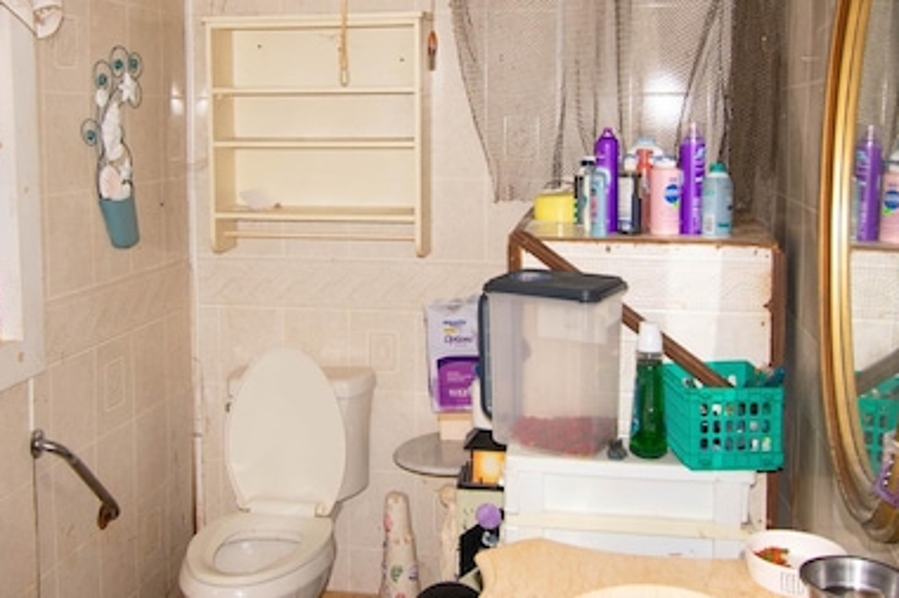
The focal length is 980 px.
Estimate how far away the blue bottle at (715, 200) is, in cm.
202.7
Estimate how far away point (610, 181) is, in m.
2.189
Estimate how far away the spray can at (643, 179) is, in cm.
211.9
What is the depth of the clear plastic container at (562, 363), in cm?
184.9
